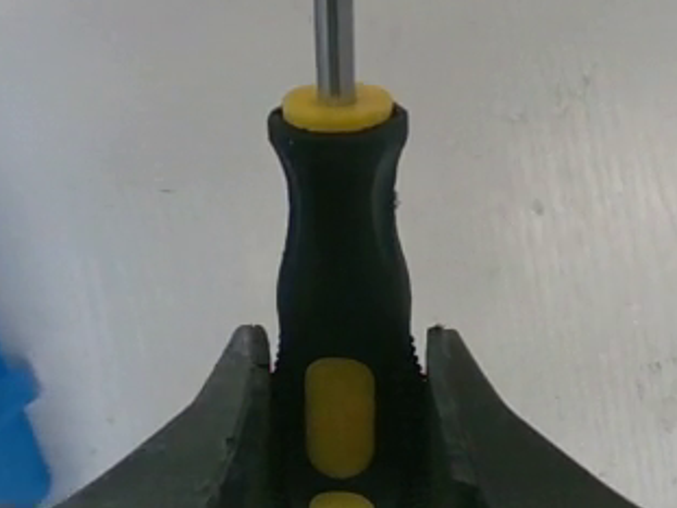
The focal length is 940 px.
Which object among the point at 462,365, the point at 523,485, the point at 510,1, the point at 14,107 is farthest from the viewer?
the point at 14,107

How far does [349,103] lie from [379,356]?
0.036 meters

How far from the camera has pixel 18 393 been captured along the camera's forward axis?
387mm

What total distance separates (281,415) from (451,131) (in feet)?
0.807

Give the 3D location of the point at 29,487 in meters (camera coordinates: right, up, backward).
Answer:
(-0.124, -0.094, -0.384)

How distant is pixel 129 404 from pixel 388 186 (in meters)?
0.295

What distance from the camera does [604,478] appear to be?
0.378m

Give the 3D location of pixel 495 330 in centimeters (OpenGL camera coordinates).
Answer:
(6.3, -3.0, -37.5)

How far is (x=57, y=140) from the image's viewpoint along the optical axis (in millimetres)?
384

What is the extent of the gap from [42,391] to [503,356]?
7.61 inches

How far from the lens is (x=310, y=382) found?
0.134 m

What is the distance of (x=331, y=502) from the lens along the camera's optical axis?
0.139 m

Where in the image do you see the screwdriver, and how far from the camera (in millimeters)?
(338, 227), 127 millimeters

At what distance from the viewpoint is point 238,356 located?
0.127 m

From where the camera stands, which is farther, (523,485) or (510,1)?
(510,1)

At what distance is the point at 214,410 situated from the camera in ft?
0.348

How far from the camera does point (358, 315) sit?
0.131 m

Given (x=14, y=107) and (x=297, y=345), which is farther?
(x=14, y=107)
